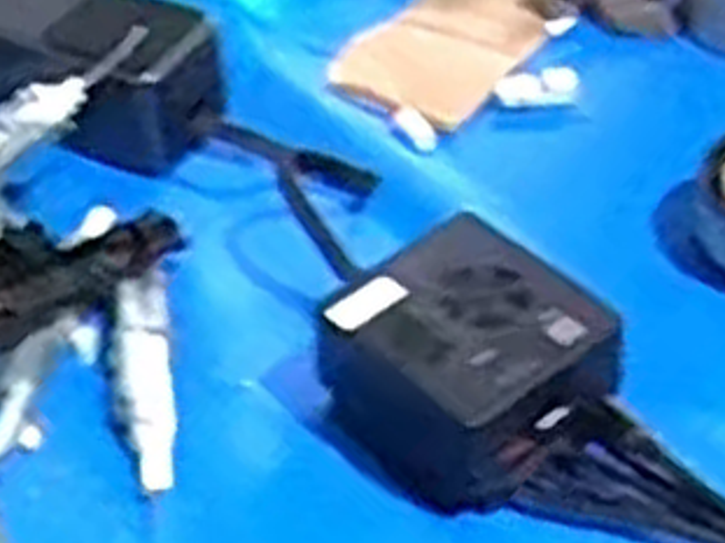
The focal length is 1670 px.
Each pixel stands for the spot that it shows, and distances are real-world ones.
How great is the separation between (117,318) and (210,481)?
0.079 m

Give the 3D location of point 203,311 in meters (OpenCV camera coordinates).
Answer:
(-0.057, 0.014, 0.603)

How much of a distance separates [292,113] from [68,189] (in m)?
0.096

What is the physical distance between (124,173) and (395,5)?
16.6cm

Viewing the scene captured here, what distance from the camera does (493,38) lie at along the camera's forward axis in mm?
726

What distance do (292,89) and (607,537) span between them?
9.91 inches

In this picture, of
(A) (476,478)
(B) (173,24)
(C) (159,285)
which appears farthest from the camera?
(B) (173,24)

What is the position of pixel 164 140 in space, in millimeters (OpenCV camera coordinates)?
(-79, -52, 672)

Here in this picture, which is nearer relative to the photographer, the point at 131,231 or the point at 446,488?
the point at 446,488

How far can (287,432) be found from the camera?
56.7 centimetres

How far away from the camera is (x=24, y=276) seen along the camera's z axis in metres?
0.604

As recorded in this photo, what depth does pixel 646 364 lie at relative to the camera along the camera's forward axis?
1.931ft

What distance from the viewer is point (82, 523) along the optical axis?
535 millimetres

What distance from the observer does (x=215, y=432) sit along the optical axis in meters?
0.563

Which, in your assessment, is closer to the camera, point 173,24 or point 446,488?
point 446,488

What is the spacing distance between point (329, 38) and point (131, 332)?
0.720 ft

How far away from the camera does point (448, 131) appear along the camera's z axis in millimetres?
689

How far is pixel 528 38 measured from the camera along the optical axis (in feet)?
2.382

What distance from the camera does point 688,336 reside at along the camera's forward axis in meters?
0.605

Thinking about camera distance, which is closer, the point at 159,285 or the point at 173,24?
the point at 159,285

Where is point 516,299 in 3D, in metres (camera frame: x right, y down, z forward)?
(0.050, 0.009, 0.542)

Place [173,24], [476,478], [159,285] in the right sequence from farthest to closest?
1. [173,24]
2. [159,285]
3. [476,478]

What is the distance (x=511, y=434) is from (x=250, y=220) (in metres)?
0.172
